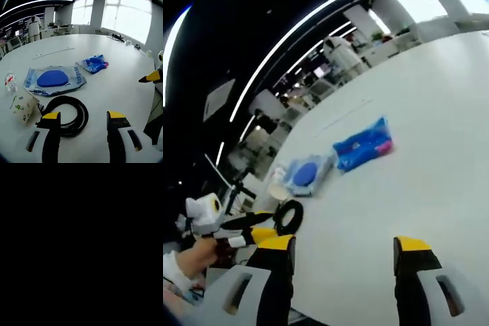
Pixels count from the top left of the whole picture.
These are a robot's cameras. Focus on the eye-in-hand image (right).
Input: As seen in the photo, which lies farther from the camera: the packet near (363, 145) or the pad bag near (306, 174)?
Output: The pad bag is more distant.
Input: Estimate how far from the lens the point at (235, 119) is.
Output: Maybe 449 cm.
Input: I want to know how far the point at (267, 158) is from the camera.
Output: Depth: 489 cm.
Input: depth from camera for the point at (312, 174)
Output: I'd estimate 37 cm.
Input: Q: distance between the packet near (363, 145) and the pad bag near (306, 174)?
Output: That's roughly 18 cm.
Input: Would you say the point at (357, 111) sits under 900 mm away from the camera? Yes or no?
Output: yes
